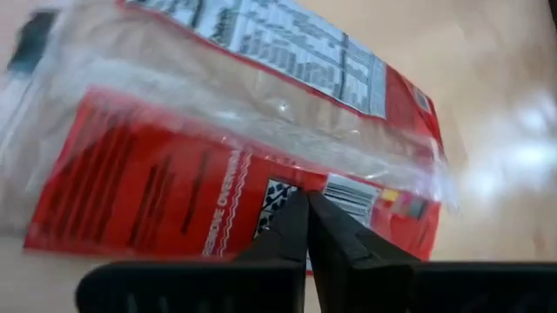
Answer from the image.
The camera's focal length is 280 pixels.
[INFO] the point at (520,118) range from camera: 215 mm.
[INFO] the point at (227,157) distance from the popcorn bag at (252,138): 11 mm.
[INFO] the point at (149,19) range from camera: 83 mm.
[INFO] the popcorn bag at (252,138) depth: 95 mm.
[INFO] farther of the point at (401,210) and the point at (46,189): The point at (401,210).
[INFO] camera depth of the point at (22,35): 69 mm.
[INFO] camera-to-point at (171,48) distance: 86 mm.
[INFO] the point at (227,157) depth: 90 mm.
